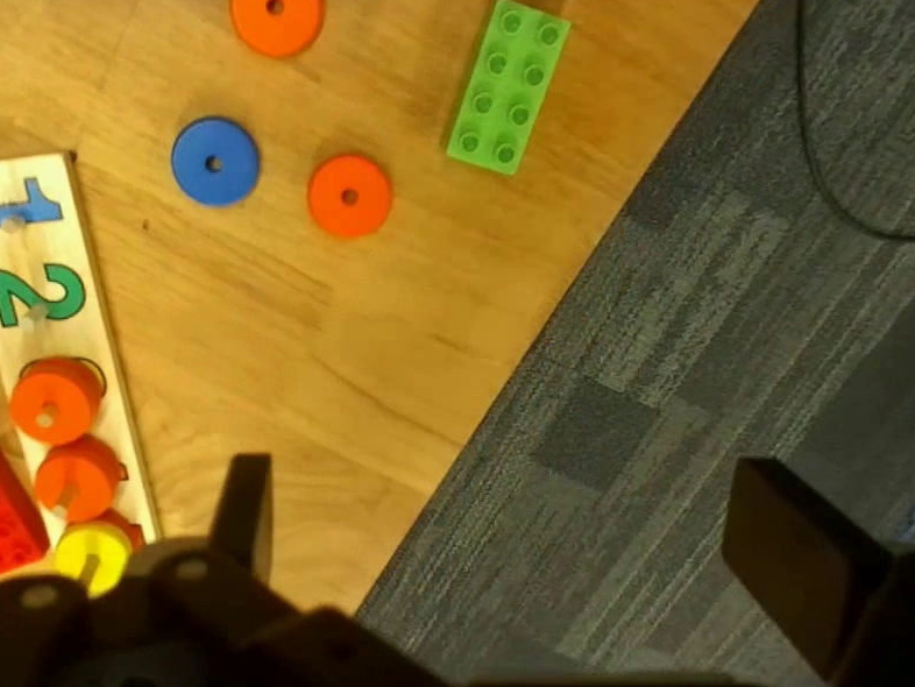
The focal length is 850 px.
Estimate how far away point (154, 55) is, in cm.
35.8
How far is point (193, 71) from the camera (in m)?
0.361
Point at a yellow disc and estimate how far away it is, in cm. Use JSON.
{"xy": [93, 550], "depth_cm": 41.6}
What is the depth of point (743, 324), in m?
1.290
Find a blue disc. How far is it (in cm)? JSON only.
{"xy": [213, 160], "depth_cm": 37.3}
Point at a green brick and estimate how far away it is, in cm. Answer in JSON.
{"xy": [512, 63], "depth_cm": 34.7}
